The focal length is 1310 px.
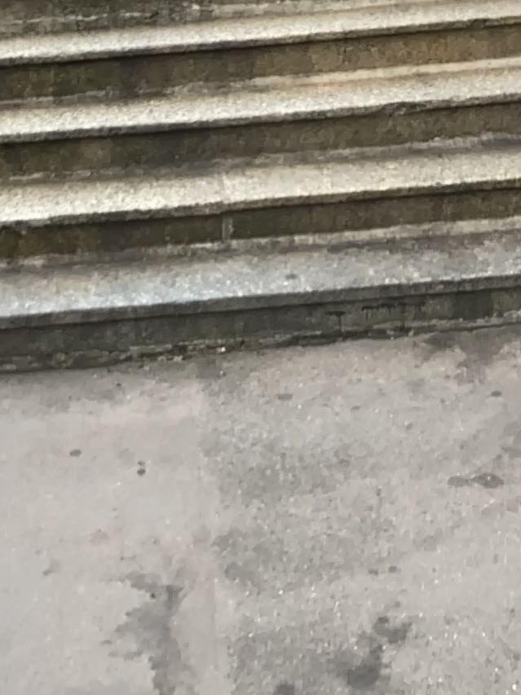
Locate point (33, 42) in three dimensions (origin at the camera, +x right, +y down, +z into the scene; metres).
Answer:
(-0.78, -1.04, 4.43)

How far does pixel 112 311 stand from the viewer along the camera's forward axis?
12.4ft

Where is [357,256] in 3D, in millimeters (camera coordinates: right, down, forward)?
(278, -263, 3776)

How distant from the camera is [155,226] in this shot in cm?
394

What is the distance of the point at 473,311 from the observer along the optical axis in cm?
372

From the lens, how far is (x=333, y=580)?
2599 mm

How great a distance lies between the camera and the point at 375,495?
2.89 m

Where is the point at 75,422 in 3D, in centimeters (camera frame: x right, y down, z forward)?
(-47, 19, 330)

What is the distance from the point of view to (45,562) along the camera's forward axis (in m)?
2.71

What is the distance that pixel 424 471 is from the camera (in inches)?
117

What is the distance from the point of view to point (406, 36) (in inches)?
173

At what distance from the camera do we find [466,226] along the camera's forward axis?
384 centimetres
